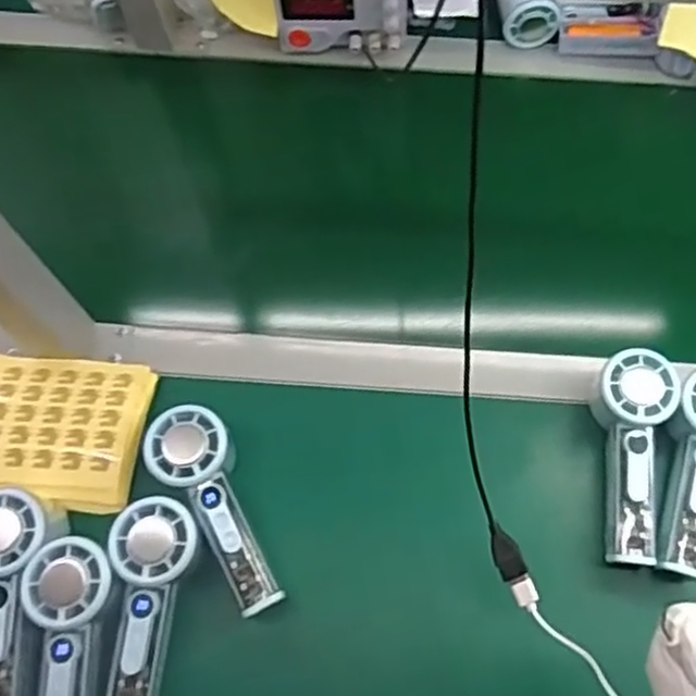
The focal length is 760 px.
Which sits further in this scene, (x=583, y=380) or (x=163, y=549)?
(x=583, y=380)

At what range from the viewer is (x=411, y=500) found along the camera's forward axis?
60.4cm

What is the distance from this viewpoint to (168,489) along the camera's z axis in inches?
22.54

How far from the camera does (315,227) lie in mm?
895

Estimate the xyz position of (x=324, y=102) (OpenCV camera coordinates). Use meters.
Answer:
(-0.024, -0.261, 0.800)

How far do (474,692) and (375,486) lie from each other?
16.3 cm

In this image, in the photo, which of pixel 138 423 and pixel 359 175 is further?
pixel 359 175

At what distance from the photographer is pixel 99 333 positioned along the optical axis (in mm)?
652

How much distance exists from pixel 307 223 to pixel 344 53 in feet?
0.684

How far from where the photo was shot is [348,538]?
609 mm

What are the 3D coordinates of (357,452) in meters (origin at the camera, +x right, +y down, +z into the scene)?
(0.009, 0.082, 0.614)

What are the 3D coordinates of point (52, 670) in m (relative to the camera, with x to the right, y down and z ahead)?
(-0.189, 0.208, 0.527)

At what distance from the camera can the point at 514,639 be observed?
566mm

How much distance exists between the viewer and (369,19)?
73.4 centimetres

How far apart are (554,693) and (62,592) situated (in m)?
0.345

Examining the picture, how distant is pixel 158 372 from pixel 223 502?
0.461ft

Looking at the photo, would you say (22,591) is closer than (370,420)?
Yes

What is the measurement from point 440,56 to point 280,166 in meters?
0.221

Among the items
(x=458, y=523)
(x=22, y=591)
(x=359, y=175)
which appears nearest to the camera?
(x=22, y=591)

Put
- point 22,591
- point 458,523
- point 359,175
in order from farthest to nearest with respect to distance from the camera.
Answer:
point 359,175 > point 458,523 > point 22,591

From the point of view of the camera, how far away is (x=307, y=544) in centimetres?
61.0

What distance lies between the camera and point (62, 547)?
542 millimetres

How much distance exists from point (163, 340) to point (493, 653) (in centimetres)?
36.8
